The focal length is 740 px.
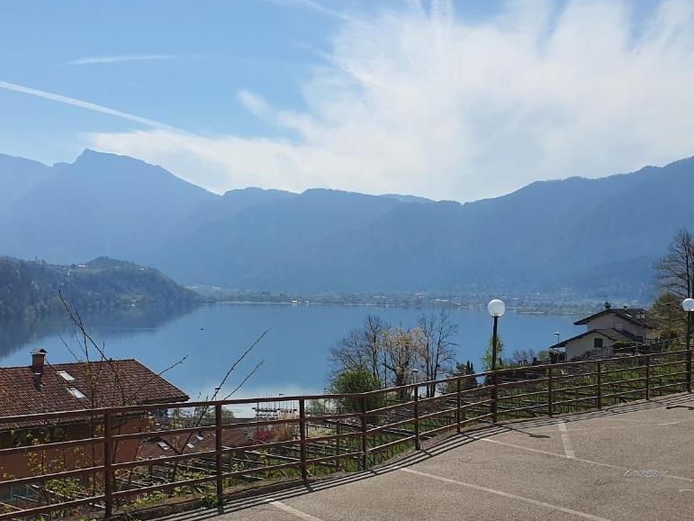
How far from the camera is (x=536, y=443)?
37.0 ft

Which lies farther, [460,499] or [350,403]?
[350,403]

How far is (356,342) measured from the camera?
2605 inches

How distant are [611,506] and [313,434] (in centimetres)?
3145

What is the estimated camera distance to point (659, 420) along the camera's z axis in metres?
13.8

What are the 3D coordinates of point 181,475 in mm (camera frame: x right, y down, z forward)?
(-2264, 2935, 10034)

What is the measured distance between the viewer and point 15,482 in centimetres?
576

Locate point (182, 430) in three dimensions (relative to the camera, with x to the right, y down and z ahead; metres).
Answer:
(-1.65, 1.70, 7.34)

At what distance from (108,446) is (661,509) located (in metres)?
5.23

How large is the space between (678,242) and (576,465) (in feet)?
159

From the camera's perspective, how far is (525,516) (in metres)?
6.94

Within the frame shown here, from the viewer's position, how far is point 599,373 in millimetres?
15371

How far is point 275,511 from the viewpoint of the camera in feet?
23.0

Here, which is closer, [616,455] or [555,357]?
[616,455]

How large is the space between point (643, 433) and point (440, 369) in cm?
5523

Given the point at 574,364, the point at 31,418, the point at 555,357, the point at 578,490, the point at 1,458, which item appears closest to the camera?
the point at 31,418

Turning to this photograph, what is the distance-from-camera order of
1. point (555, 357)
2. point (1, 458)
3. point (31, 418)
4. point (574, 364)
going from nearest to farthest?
point (31, 418) → point (574, 364) → point (1, 458) → point (555, 357)

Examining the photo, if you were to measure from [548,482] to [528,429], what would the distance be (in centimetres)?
447

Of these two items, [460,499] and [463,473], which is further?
[463,473]

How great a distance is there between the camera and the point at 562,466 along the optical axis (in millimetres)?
9457

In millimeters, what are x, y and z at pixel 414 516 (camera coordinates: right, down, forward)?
(620, 2362, 6835)

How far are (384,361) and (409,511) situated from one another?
55554 millimetres

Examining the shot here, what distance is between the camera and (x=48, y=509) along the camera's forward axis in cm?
605
